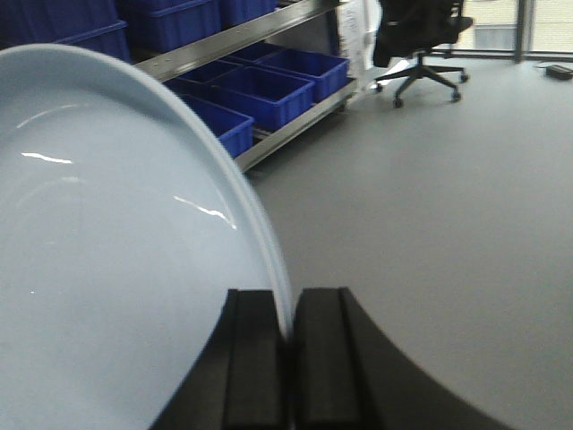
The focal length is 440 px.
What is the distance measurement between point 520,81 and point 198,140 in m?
2.968

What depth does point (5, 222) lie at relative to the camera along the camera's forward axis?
206 mm

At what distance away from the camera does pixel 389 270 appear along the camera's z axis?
156.6 centimetres

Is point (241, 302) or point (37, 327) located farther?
point (37, 327)

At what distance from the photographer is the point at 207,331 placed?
152 mm

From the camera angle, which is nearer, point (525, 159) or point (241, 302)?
point (241, 302)

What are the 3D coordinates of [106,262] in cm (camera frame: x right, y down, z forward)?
(-7.2, 2.5, 17.6)

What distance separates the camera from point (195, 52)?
1715mm

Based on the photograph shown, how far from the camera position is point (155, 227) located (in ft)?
0.576

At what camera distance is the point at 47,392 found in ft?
0.600

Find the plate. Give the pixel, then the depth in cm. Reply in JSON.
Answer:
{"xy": [107, 252], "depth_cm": 17.7}

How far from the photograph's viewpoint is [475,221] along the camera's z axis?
1.690 metres

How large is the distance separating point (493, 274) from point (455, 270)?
0.116 m

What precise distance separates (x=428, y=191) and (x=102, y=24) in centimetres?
139.5

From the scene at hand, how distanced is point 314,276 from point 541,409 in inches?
30.66

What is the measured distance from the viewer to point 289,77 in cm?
227.7

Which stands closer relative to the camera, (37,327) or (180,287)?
(180,287)

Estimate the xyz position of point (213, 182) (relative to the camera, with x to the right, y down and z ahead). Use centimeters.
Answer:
(-2.5, -0.6, 15.2)
